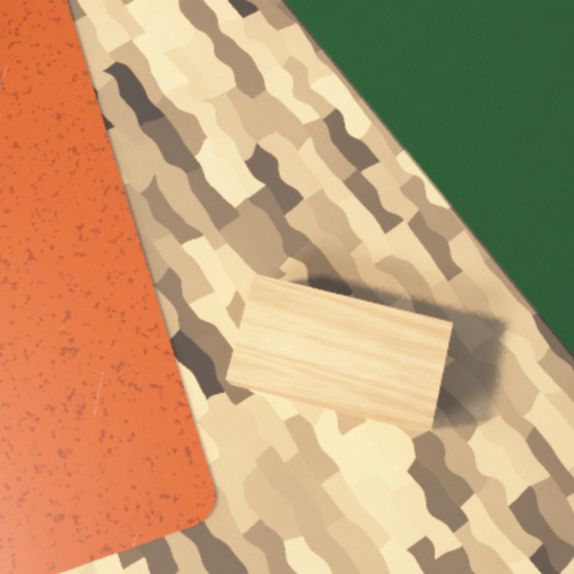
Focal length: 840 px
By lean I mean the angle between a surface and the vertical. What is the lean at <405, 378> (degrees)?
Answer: 90°
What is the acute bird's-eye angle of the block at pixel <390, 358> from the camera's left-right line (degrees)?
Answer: 14°
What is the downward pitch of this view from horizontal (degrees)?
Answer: 80°
